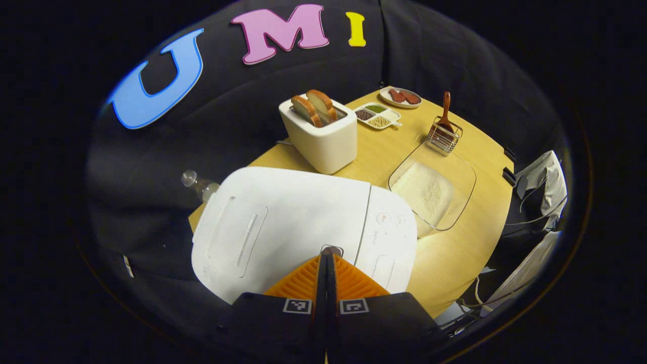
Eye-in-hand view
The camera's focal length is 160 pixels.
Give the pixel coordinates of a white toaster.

<318, 134>

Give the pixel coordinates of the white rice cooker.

<283, 217>

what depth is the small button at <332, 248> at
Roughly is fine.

0.15m from the camera.

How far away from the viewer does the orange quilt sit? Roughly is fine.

This photo doesn't show any orange quilt.

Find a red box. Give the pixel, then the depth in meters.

The camera can't see the red box from here.

